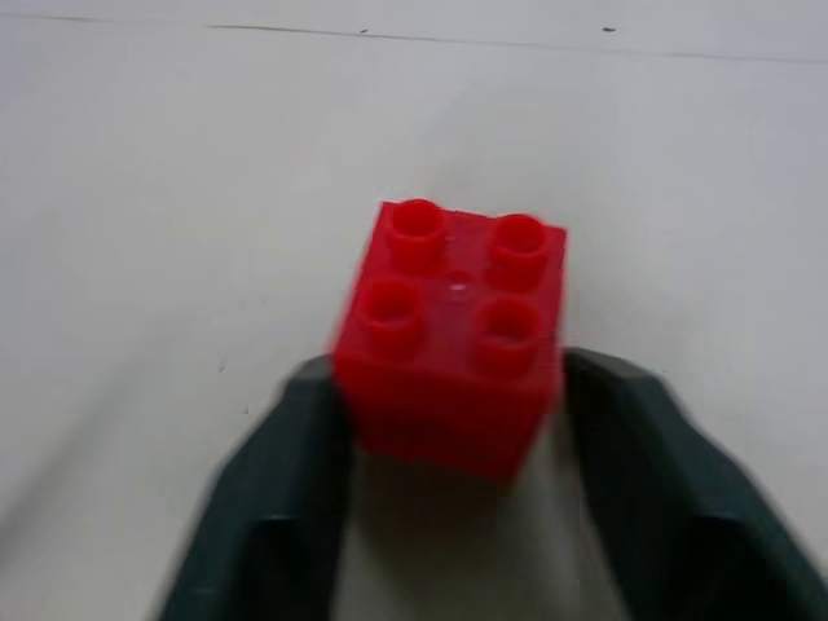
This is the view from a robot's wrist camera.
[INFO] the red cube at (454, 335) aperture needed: 1.3in
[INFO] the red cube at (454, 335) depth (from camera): 3.0in
